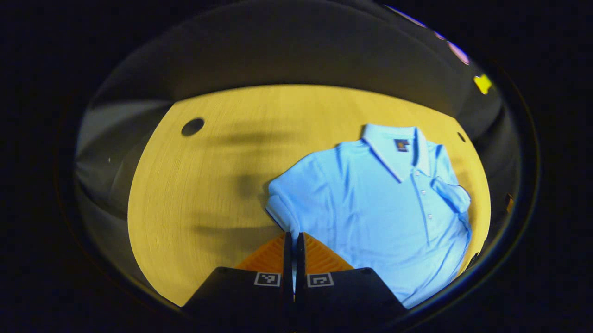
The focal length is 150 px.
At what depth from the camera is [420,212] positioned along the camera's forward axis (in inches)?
6.55

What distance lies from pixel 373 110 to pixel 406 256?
0.325m

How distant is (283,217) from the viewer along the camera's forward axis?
157 millimetres

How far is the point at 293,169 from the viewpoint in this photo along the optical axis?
19.6 centimetres

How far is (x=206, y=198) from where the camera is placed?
0.570ft

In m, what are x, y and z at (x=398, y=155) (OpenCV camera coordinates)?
(0.169, -0.027, 0.217)

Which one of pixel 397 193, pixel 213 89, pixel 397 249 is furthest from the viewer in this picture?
pixel 213 89

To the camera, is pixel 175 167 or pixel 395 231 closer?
pixel 395 231

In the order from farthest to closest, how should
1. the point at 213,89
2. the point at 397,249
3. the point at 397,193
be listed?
1. the point at 213,89
2. the point at 397,193
3. the point at 397,249

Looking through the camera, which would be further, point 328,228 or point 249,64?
point 249,64

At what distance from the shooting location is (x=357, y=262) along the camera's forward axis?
13.7 centimetres

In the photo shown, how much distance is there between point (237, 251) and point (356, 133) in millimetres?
270

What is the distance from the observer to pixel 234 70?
206 millimetres

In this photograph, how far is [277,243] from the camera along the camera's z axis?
0.363 ft

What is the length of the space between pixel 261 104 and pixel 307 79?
123 mm

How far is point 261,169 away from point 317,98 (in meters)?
0.206

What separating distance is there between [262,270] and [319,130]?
0.228 meters

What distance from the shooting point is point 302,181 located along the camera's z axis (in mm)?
189

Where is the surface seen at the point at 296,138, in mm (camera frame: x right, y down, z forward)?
(-6, -54, 226)

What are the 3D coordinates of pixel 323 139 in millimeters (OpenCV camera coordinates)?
(37, -54, 229)

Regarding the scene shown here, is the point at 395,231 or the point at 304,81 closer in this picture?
the point at 395,231

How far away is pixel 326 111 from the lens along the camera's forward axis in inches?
10.31

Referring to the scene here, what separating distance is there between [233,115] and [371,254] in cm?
33.5
